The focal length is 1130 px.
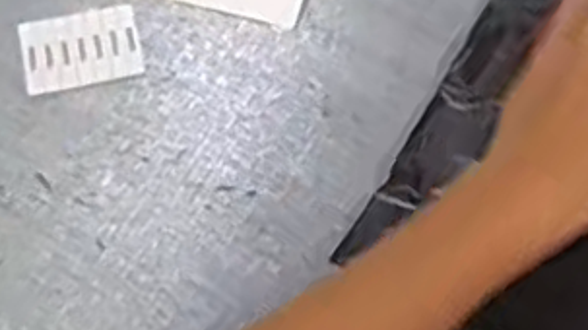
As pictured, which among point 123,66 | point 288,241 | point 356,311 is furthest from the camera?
point 123,66

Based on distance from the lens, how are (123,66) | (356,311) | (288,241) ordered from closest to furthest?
1. (356,311)
2. (288,241)
3. (123,66)

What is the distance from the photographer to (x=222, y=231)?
0.497 m

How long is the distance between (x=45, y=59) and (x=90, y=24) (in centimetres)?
2.9

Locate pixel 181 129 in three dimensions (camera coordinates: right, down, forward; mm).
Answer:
(-52, -17, 525)

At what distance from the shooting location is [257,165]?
0.512 meters

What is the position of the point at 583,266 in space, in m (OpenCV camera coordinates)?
(0.120, 0.042, 0.466)

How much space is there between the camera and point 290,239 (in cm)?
49.1

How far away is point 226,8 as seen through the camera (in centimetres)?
56.0

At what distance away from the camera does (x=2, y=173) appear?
0.513 m

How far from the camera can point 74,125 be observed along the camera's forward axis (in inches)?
20.80

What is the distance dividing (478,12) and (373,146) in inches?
3.68

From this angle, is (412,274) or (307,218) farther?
(307,218)

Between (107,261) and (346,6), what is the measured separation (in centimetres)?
17.2

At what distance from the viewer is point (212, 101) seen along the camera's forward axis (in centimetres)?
53.0

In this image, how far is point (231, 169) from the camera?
20.12 inches

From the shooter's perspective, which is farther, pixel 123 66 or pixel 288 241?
pixel 123 66

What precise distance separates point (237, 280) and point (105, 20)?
0.516 feet

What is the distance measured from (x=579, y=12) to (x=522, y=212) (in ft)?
0.436

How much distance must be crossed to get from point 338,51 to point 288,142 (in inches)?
2.22

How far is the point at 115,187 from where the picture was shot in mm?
510

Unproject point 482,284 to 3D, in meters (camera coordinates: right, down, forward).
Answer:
(0.068, 0.043, 0.406)

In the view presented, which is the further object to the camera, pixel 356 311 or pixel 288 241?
pixel 288 241
